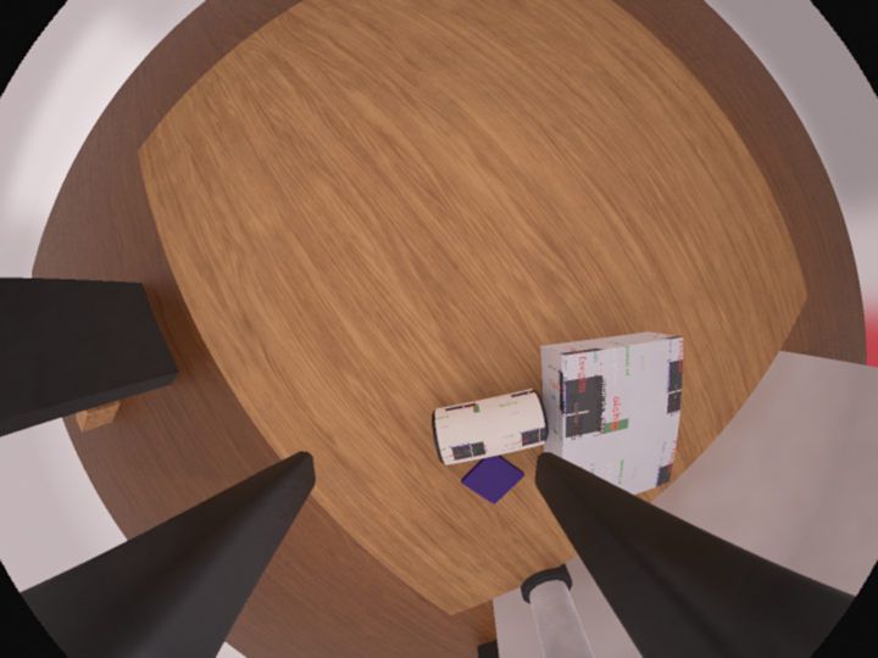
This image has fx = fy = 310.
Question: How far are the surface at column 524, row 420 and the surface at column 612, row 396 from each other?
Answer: Approx. 9.8 cm

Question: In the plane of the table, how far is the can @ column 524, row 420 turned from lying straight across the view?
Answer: Approx. 12°

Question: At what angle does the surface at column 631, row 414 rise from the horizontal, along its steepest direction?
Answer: Approx. 0°

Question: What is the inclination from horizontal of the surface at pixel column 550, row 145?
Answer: Approx. 0°

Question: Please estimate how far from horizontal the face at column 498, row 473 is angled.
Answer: Approx. 0°

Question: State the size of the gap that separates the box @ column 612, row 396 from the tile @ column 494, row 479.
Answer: Approx. 2.8 cm

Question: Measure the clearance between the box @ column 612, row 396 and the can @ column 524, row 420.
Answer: Approx. 1.0 cm

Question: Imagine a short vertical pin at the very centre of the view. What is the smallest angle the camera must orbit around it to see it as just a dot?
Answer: Approx. 4°

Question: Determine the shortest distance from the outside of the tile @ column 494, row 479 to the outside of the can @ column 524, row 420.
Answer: Approx. 1.7 cm

